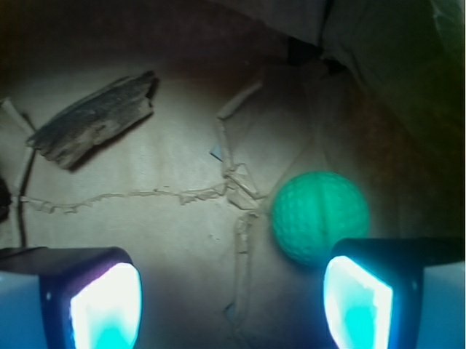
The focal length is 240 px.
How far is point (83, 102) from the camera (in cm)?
11.5
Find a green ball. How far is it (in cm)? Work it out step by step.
Pixel: (321, 209)
Edges: (276, 239), (358, 190)
Span in pixels = √((358 - 276)² + (239 - 190)²) = 96 px
Real span ≈ 4.0 cm
Distance from the camera = focal length · real span / span in pixels = 240 · 4.0 / 96 = 10.0 cm
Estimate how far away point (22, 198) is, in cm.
11.9
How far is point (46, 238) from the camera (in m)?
0.115
